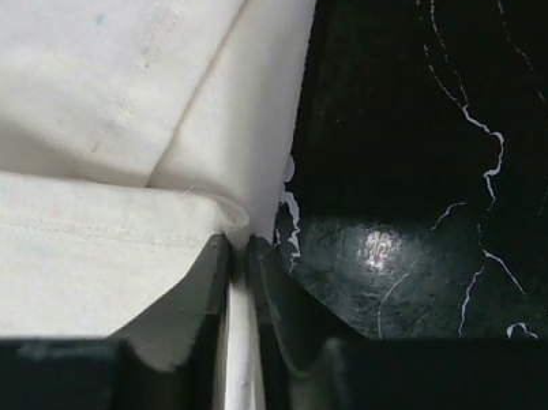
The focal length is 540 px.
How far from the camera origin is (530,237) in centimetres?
14.5

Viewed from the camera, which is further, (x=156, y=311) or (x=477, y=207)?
(x=477, y=207)

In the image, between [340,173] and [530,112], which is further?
[340,173]

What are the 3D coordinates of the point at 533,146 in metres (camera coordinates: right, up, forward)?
(0.064, 0.015, 0.135)

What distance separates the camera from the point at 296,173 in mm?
155

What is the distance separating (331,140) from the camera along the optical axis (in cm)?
14.8

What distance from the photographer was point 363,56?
0.136m

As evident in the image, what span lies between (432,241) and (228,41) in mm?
79

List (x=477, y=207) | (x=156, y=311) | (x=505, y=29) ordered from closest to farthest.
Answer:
(x=156, y=311) → (x=505, y=29) → (x=477, y=207)

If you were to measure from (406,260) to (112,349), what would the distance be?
129 millimetres

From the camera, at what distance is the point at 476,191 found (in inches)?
5.66

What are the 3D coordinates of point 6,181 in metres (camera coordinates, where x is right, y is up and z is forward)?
(-0.082, 0.007, 0.159)

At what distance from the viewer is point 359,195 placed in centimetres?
15.3

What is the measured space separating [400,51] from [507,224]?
0.055 m

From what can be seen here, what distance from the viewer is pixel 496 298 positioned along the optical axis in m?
0.156

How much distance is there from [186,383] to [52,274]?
0.414ft

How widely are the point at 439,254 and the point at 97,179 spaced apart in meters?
0.102

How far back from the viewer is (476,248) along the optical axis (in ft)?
0.495

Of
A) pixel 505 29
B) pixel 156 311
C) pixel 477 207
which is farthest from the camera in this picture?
pixel 477 207

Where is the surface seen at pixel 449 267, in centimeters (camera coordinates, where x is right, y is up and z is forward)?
(5.0, -1.8, 15.6)

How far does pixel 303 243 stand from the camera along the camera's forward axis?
0.165 meters

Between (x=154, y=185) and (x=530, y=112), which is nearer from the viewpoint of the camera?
(x=530, y=112)

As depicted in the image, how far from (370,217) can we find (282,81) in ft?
0.154
